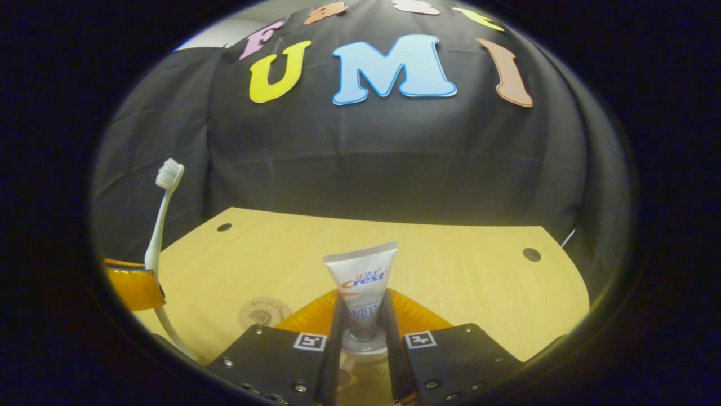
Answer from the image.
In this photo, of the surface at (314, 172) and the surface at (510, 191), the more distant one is the surface at (314, 172).
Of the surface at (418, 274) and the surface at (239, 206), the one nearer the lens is the surface at (418, 274).
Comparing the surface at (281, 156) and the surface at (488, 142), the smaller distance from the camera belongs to the surface at (488, 142).
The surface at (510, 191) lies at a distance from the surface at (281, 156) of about 80.4 cm.
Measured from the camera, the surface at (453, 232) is 41.9 cm away.
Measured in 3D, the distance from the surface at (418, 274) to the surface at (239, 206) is 91.0 cm.
